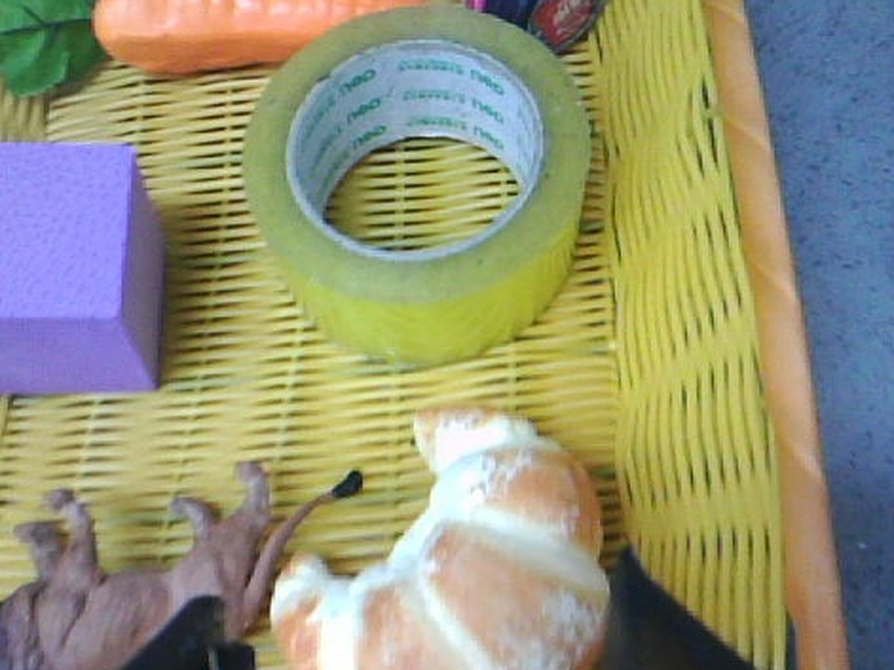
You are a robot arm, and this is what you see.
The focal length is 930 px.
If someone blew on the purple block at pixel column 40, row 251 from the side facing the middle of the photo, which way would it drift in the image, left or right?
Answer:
left
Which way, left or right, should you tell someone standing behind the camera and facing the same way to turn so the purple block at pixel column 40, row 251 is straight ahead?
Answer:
left
